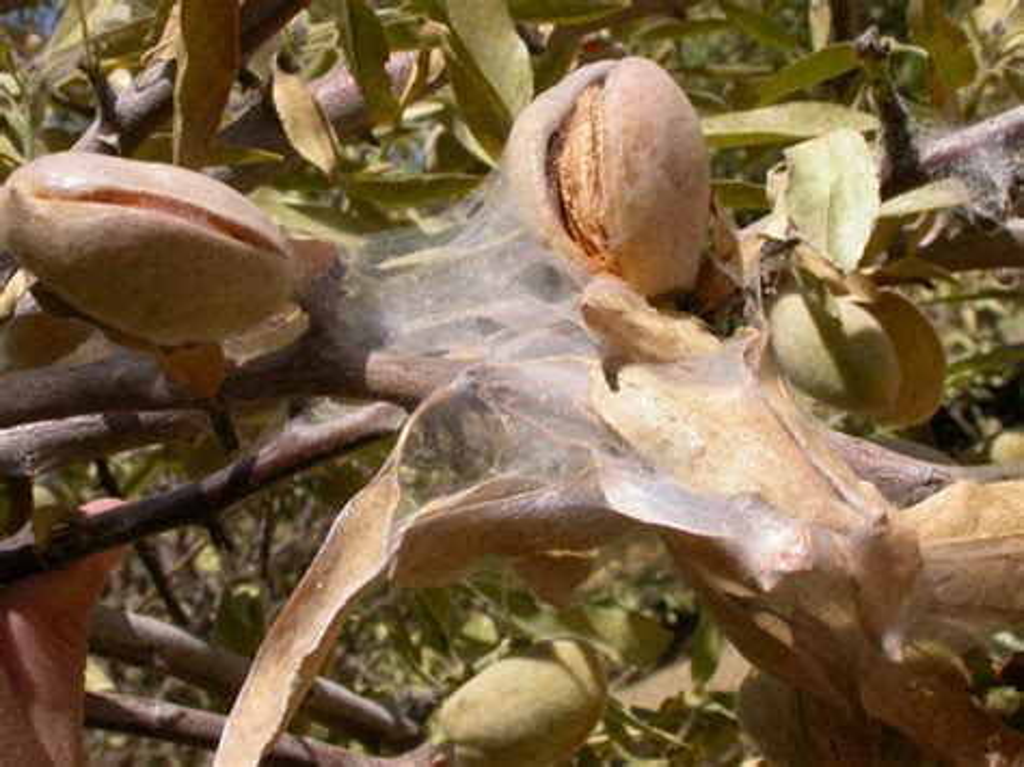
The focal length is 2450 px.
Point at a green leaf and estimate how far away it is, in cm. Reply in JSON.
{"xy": [783, 124], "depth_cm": 48.6}
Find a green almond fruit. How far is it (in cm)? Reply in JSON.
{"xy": [912, 361], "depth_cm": 47.1}
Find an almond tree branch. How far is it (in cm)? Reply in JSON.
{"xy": [232, 675], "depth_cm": 56.4}
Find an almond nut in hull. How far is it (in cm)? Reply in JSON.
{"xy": [616, 173], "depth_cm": 39.3}
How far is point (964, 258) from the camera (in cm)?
48.4
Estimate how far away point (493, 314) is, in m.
0.416
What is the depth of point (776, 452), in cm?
35.2
